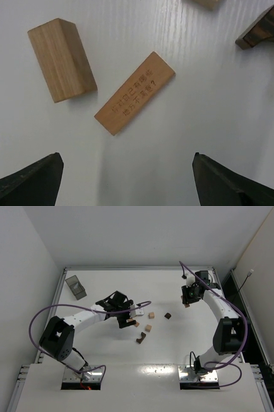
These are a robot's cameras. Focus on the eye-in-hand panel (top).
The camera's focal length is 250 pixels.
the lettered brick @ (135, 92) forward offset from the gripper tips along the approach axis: 7.2 cm
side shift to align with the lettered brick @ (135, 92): 0.6 cm right
